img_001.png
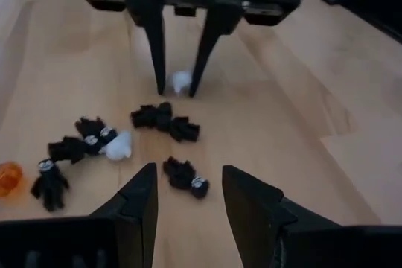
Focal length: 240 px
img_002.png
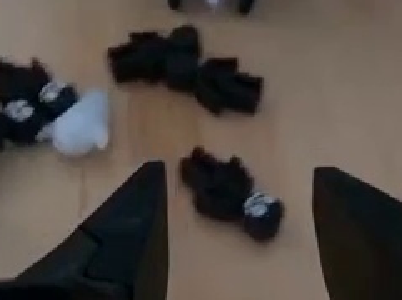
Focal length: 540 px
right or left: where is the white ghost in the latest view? Left
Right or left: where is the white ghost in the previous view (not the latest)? Left
